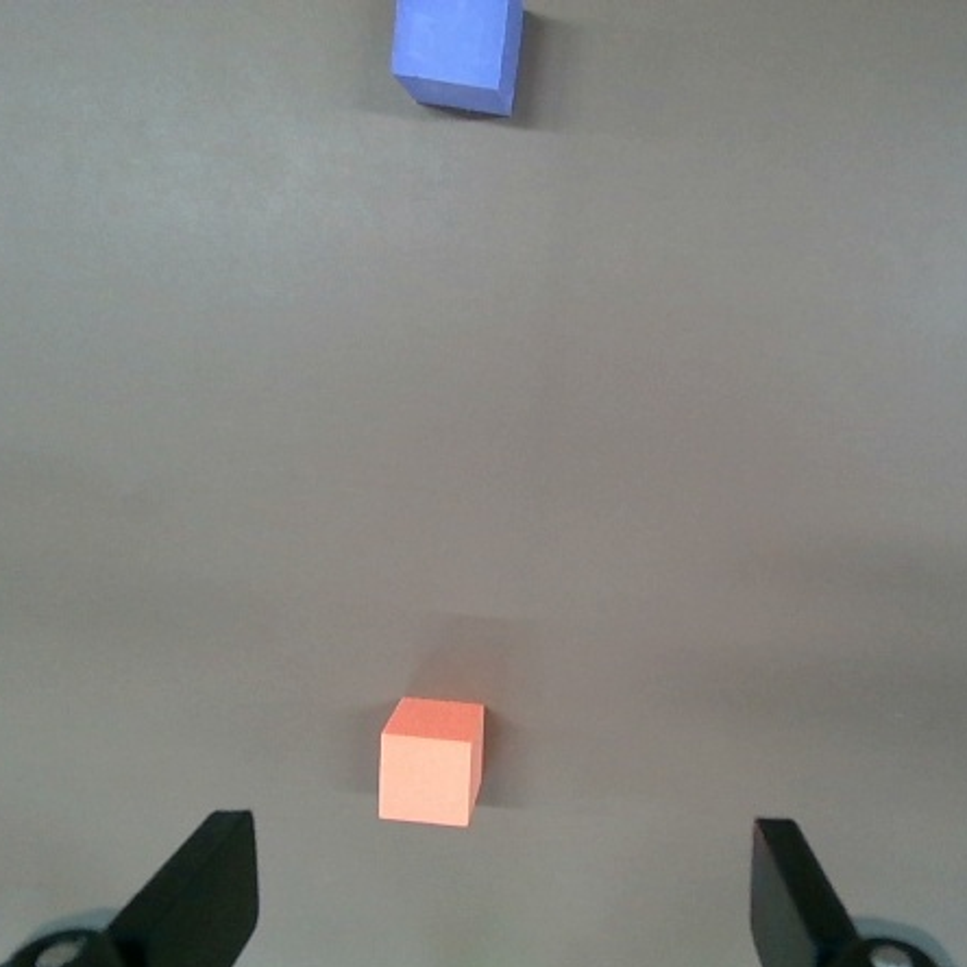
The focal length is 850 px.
<question>Reading the photo row by row from the bottom, which of the orange block at x=430, y=763 or the purple block at x=458, y=46 would you reach first?</question>
<answer>the orange block</answer>
<question>Quick one, camera's view: which side of the purple block at x=458, y=46 is closer to the gripper, left or right?</question>
<answer>right</answer>
